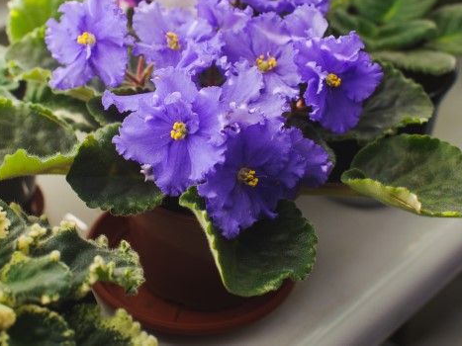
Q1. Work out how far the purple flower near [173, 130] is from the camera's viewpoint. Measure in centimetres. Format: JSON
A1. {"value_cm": 48.8}

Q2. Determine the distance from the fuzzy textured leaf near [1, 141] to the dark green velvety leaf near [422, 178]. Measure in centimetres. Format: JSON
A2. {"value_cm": 20.7}

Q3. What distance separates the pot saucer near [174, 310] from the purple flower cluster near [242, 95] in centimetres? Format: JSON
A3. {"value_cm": 14.1}

